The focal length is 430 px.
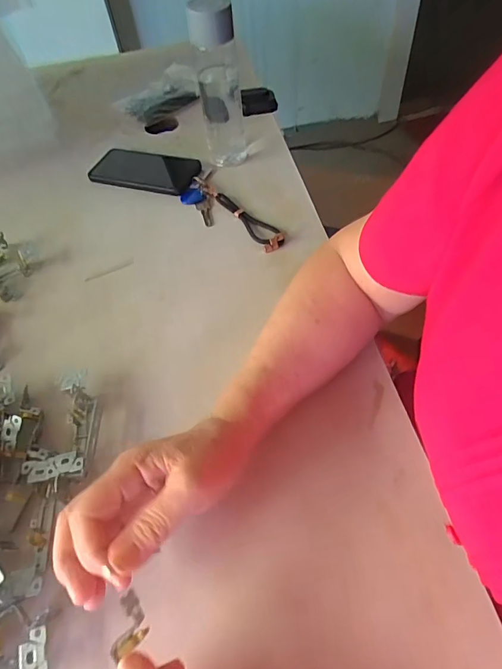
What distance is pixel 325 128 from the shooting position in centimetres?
235.9

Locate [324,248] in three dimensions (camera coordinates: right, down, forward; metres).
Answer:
(0.073, -0.085, 0.422)

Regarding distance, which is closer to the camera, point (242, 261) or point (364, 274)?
point (364, 274)

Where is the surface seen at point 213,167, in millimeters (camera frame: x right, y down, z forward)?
(-59, -262, 669)

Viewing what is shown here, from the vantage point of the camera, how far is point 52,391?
0.443 metres

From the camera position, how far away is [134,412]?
416 millimetres

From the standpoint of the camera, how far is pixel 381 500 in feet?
1.162

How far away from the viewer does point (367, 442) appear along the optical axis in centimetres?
38.2

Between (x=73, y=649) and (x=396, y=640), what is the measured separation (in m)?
0.231

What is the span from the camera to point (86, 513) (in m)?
0.264

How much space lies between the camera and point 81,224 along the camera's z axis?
0.619 metres

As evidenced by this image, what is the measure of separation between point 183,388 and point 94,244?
28.7 cm

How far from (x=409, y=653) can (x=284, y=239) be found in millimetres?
431

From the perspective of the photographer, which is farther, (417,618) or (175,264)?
(175,264)

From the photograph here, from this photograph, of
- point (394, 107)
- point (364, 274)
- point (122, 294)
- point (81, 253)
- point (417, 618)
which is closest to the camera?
point (417, 618)

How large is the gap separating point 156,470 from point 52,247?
40.9cm

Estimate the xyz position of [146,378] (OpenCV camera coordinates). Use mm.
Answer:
(-107, 45, 437)

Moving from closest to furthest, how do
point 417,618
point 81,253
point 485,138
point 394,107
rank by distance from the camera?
point 485,138 < point 417,618 < point 81,253 < point 394,107

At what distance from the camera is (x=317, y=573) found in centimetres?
32.6

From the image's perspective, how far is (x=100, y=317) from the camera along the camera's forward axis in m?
0.485

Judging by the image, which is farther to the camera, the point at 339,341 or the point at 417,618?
the point at 339,341

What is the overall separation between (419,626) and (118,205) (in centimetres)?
60.6

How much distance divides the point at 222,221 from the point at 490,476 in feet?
1.499
